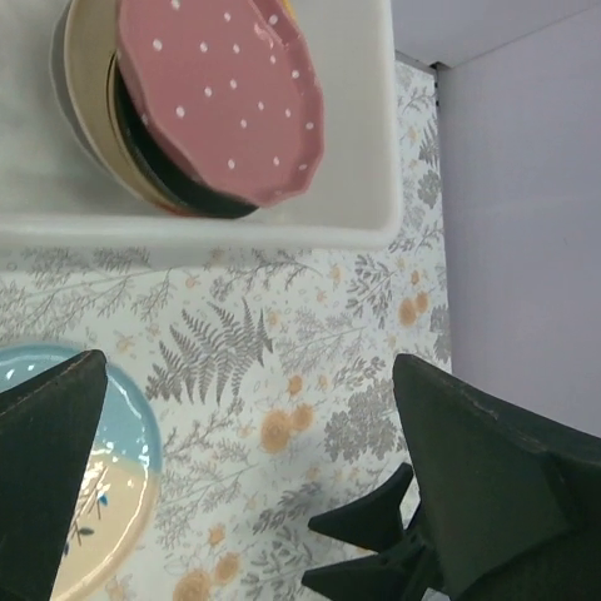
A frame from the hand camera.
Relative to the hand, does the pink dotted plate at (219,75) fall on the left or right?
Left.
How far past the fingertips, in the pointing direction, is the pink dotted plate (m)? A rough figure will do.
0.27 meters.
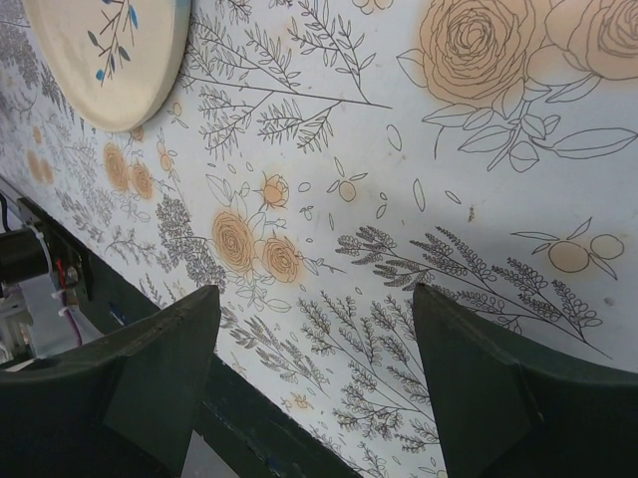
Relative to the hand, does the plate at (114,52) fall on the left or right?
Left.
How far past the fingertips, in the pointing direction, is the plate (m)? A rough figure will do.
0.17 meters.
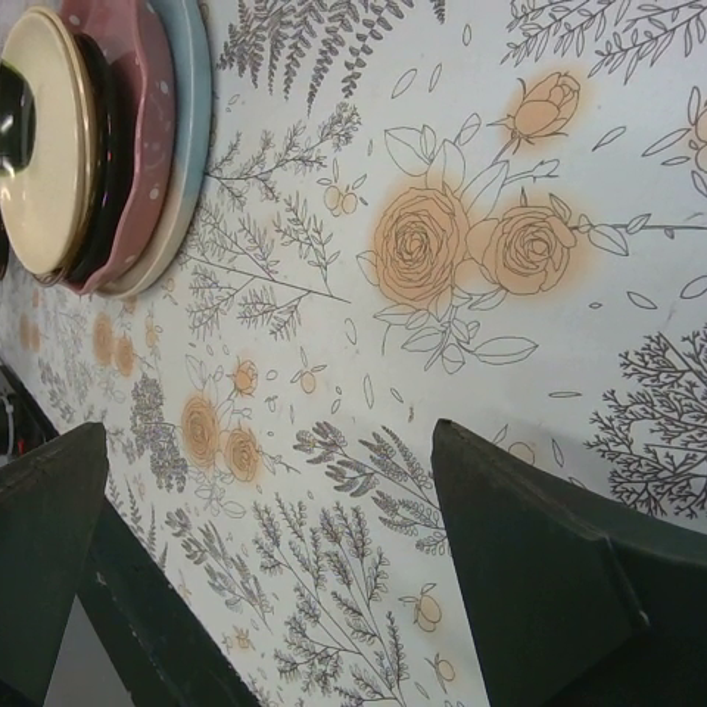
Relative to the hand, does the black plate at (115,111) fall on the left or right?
Left.
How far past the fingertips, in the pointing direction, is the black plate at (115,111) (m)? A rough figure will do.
0.22 meters.
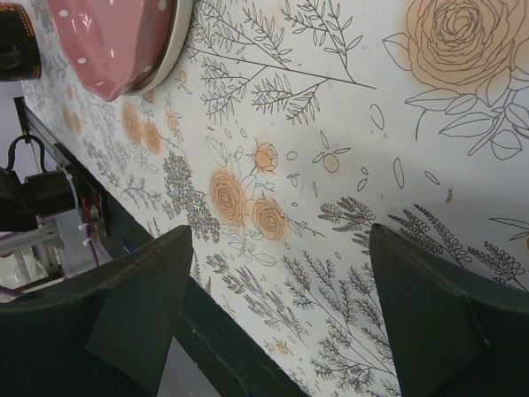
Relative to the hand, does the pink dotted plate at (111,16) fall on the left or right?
Left.
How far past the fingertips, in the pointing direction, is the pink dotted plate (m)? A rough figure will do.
0.17 meters.
